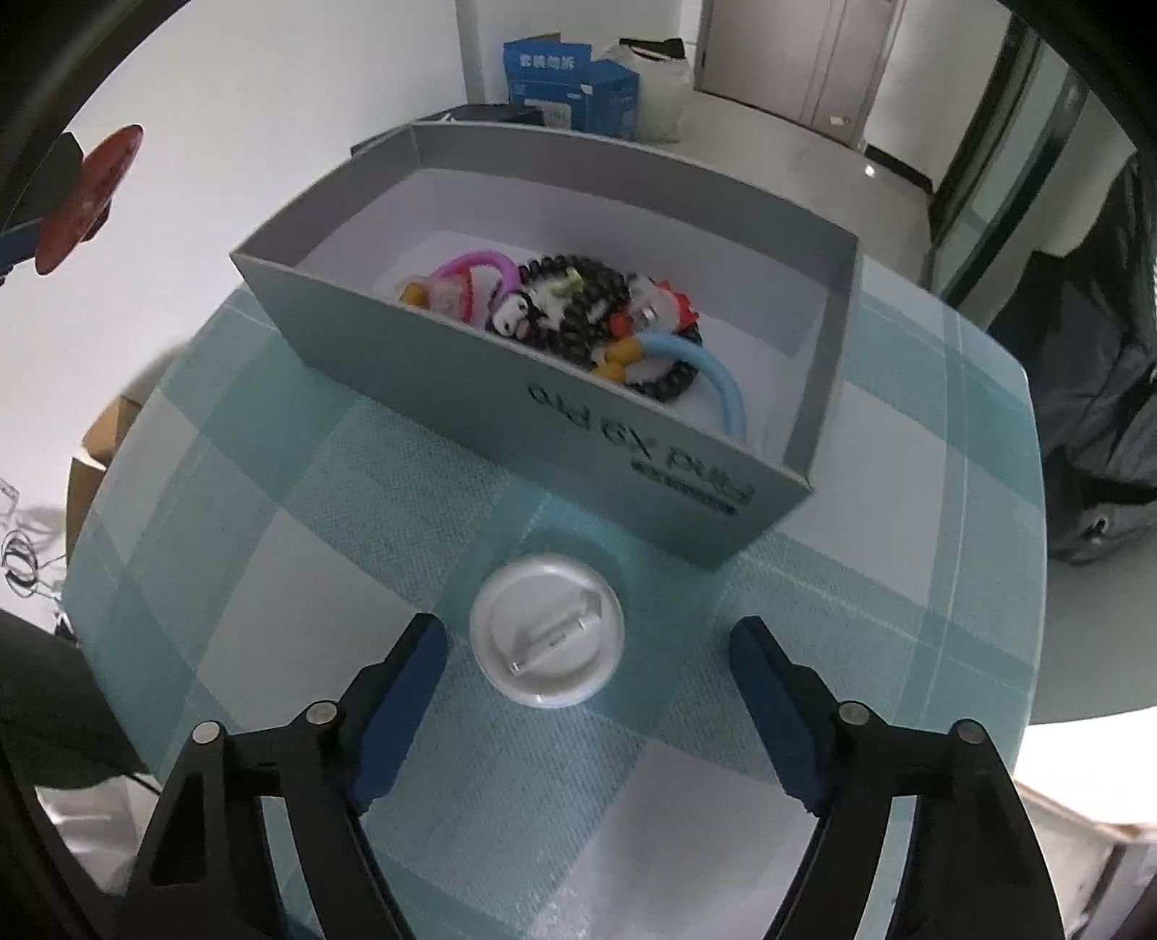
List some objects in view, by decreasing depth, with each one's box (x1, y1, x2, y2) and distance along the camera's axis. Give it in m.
1. red round object: [609, 312, 633, 339]; 0.144 m
2. pink hair tie: [430, 250, 521, 303]; 0.136 m
3. blue hair tie: [635, 332, 746, 443]; 0.134 m
4. gray cardboard box: [233, 123, 859, 567]; 0.132 m

